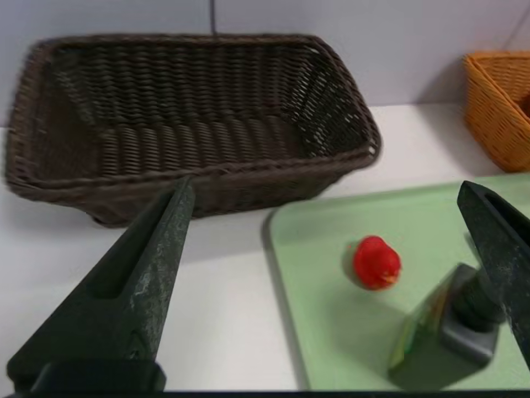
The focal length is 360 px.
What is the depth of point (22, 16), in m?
0.32
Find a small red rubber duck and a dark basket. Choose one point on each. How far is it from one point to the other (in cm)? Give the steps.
Small red rubber duck: at (375, 261), depth ≈ 32.3 cm
Dark basket: at (147, 109), depth ≈ 40.1 cm
Difference across the image ≈ 28.8 cm
Depth difference = 40.1 − 32.3 = 7.8 cm
Total distance = √(difference across the image² + depth difference²) = √(28.8² + 7.8²) = 29.8 cm
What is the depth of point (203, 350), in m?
0.28
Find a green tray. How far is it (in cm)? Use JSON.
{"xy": [348, 318], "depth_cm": 31.5}
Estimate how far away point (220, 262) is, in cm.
33.3
